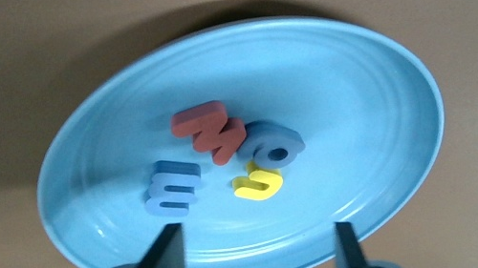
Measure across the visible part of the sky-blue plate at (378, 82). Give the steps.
Physical size ≈ 18.4 cm
Edge pixels: (44, 227), (436, 85)
Apparent size = sqrt((436 - 44)^2 + (227 - 85)^2) = 417 px
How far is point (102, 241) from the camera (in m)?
0.19
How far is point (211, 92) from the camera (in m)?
0.17
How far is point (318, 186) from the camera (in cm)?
23.0
